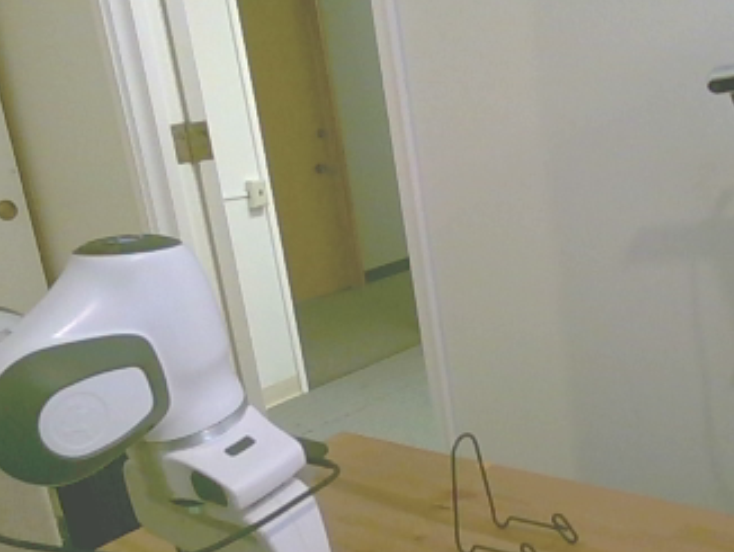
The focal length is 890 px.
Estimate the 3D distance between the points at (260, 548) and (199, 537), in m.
0.079
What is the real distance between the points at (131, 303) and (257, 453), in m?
0.130
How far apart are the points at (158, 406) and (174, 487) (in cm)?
7.9
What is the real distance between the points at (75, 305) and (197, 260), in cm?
8.6
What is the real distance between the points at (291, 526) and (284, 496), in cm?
2.0
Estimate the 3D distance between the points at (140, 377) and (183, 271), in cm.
7.7
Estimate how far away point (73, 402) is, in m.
0.517
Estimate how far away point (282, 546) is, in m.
0.593
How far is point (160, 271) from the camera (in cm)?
56.8
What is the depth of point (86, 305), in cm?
54.3
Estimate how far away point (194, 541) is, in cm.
67.6
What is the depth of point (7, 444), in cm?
50.5
